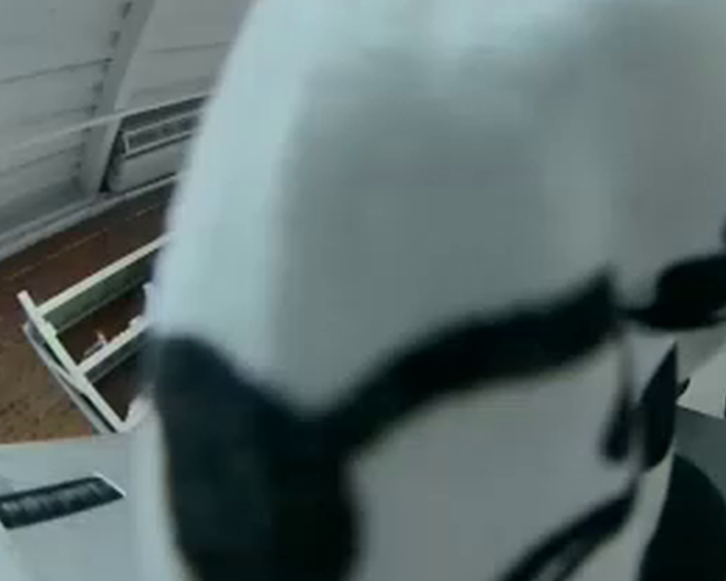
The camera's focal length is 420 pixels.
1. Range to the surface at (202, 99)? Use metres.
3.495 metres
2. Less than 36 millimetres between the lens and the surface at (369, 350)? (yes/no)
No
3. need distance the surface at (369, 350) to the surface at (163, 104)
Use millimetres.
3802 millimetres
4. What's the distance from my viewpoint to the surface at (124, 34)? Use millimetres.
2275 millimetres
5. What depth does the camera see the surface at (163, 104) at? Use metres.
3.201 metres
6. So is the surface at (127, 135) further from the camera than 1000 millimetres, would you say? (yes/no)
Yes
